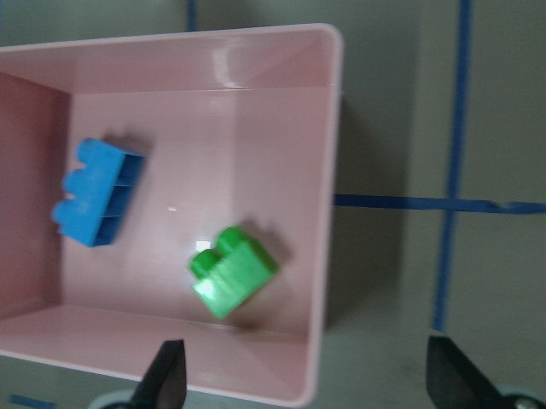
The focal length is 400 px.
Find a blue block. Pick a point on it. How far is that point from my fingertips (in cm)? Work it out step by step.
Where the fingertips would meet: pixel (304, 348), depth: about 16.0 cm
Blue block: pixel (88, 217), depth: about 36.5 cm
Forward = object depth - fingertip depth = 36.5 - 16.0 = 20.5 cm
Right of the fingertips: about -18.4 cm
Down from the fingertips: about -4.7 cm
Total distance = sqrt(forward^2 + right^2 + down^2) = sqrt(20.5^2 + (-18.4)^2 + (-4.7)^2) = 27.9 cm
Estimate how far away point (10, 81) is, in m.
0.359
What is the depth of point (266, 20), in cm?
34.8
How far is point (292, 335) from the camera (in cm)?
35.2
